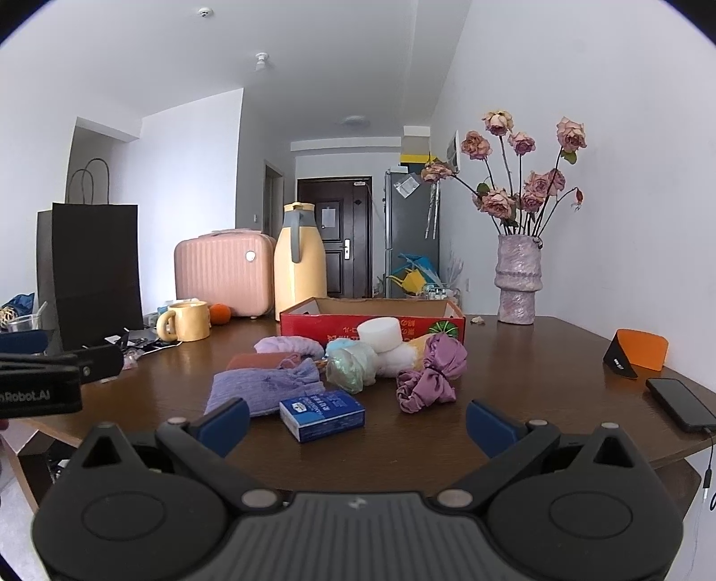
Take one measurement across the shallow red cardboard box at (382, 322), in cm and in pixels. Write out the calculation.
Actual span ≈ 32.5 cm
Opposite edges: (280, 322), (465, 322)
Apparent span = 465 - 280 = 185 px
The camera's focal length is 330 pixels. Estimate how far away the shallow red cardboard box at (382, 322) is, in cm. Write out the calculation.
Distance = focal length * actual span / apparent span = 330 * 32.5 / 185 = 58.0 cm
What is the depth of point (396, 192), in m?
3.264
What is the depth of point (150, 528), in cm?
4.3
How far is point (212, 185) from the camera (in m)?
2.856
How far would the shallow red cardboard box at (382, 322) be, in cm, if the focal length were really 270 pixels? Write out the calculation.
Distance = focal length * actual span / apparent span = 270 * 32.5 / 185 = 47.4 cm
